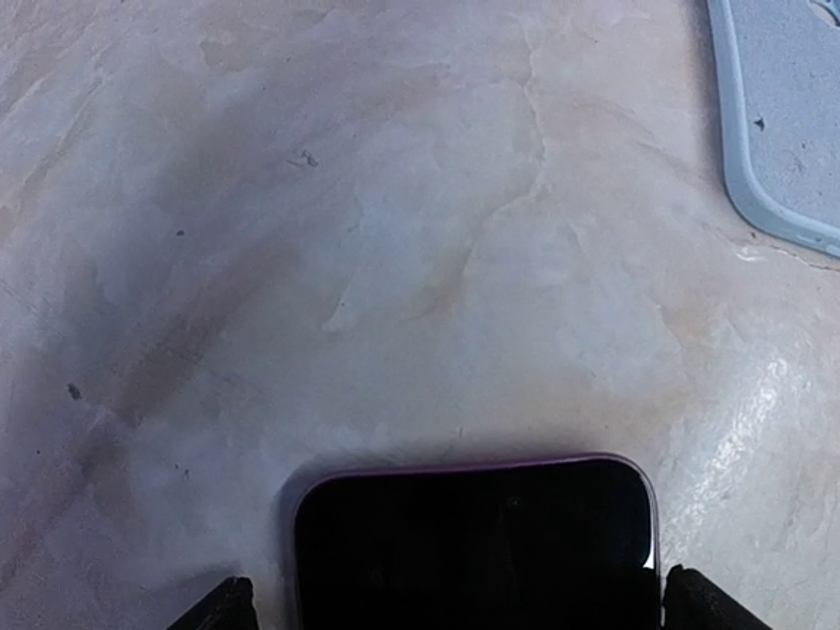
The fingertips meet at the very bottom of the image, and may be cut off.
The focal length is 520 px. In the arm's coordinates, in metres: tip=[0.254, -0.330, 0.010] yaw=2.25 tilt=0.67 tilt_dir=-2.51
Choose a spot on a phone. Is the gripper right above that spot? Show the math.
Phone: pixel (500, 583)
Where the gripper would land: (460, 606)
Error right in the picture: about 0.007 m
Error up in the picture: about 0.006 m
Picture right, in the arm's axes = (cos(yaw), sin(yaw)) = (cos(2.25), sin(2.25)) = (-0.628, 0.778)
Picture up, in the arm's axes = (-sin(yaw), cos(yaw)) = (-0.778, -0.628)
Move = error right * picture right + error up * picture up = 0.007 * (-0.628, 0.778) + 0.006 * (-0.778, -0.628) = (-0.009, 0.002) m
Goal = tip + move = (0.254, -0.330) + (-0.009, 0.002) = (0.245, -0.328) m
Length of the move = sqrt((-0.009)^2 + 0.002^2) = 0.009 m
Lined up (within 0.02 m)? 0.009 < 0.02, so yes
